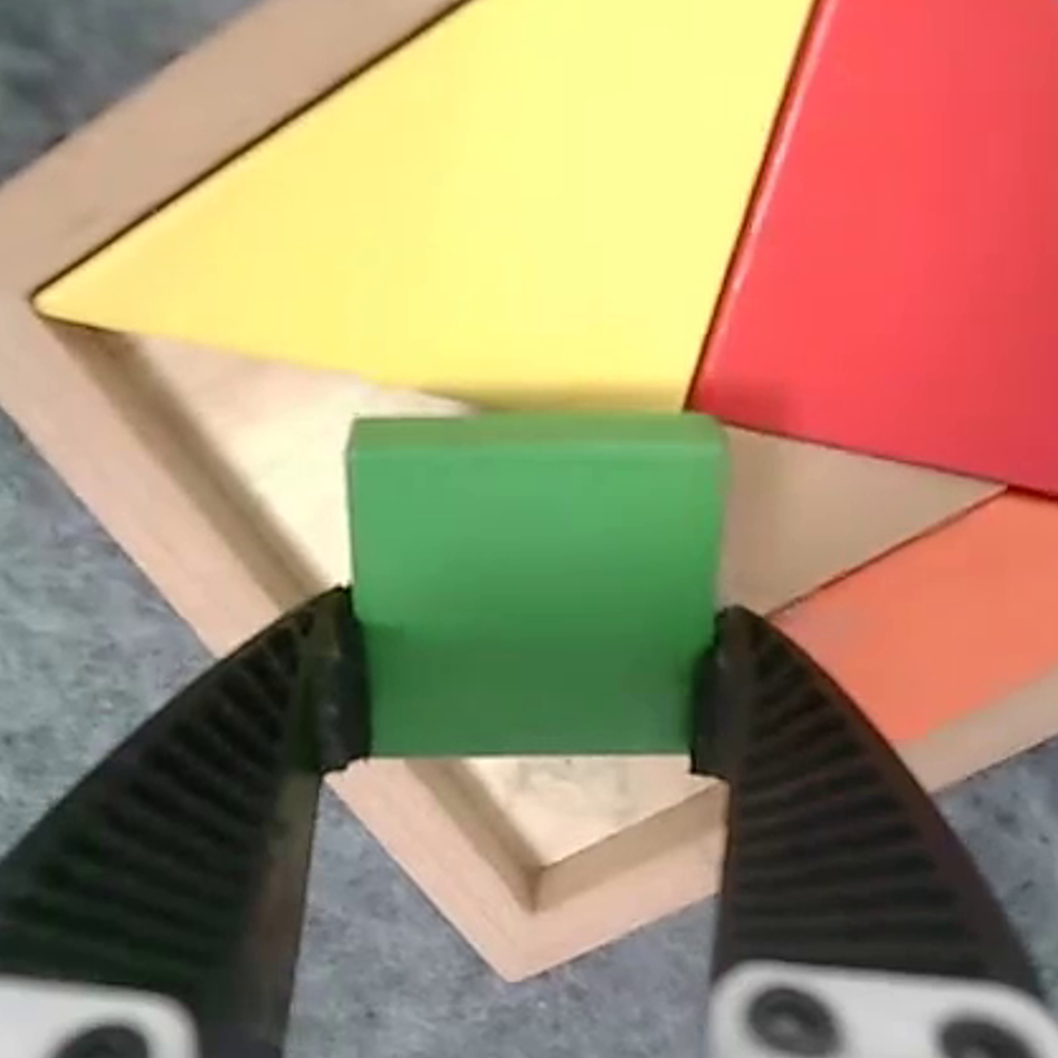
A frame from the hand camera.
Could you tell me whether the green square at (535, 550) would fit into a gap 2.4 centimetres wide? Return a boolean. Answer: False
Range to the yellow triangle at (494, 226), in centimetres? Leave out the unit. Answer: 11.4
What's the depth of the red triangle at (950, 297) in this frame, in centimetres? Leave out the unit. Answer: 11.9
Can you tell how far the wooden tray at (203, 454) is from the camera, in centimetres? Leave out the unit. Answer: 13.0
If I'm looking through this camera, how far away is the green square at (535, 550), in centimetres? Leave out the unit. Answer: 11.2
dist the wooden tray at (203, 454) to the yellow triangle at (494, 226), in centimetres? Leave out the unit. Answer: 4.3
